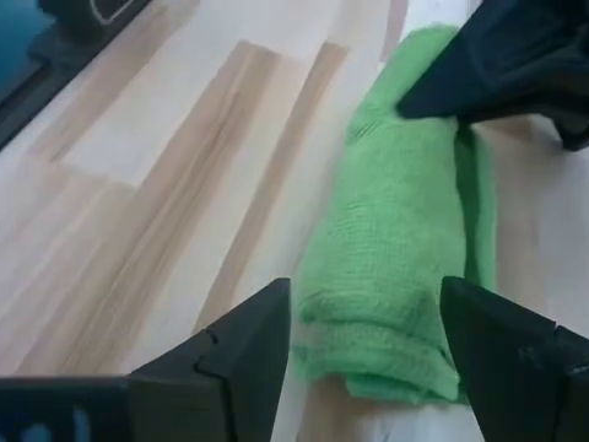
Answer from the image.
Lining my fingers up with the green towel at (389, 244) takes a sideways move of 0.4 in right.
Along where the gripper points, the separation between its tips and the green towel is 1.1 in.
